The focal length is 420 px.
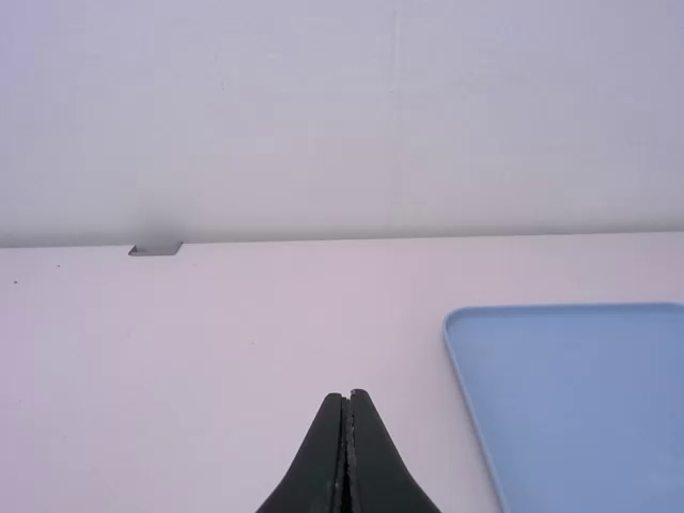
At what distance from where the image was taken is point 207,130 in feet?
1.729

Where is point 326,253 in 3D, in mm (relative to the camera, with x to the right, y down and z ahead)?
(-22, -10, 551)

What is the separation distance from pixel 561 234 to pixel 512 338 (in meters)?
0.293

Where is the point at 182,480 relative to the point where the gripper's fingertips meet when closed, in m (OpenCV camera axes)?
(-0.112, 0.116, 0.191)

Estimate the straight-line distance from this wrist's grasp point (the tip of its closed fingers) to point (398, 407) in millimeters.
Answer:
259

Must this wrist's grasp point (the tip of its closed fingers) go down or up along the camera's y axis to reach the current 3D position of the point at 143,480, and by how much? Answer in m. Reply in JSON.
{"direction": "down", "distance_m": 0.117}

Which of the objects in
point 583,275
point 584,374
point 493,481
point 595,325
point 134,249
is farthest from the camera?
point 134,249

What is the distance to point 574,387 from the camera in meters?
0.349

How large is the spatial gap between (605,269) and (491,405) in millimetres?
286

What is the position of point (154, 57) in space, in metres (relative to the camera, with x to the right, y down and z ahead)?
(-0.219, -0.237, 0.481)

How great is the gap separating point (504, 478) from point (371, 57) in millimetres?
444

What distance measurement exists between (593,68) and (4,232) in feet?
2.662

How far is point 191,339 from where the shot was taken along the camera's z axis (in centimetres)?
41.0

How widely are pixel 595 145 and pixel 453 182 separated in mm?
191

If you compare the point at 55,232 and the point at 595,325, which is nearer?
the point at 595,325

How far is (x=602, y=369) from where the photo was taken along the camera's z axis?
0.366 metres

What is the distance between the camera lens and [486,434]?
0.312 metres

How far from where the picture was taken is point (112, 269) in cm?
52.4

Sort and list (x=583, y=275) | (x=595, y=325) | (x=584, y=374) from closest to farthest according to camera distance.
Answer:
(x=584, y=374) → (x=595, y=325) → (x=583, y=275)

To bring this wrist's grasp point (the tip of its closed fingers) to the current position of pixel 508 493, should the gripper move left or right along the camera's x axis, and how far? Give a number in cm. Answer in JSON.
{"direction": "right", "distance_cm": 10.8}

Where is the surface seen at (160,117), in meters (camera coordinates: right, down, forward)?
(-0.226, -0.179, 0.516)

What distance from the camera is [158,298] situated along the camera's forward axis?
469 mm

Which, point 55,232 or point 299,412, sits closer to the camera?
point 299,412

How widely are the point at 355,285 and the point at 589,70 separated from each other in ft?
1.262

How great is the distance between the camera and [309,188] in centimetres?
57.0

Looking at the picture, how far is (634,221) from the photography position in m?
0.611

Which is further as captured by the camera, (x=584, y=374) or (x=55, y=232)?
(x=55, y=232)
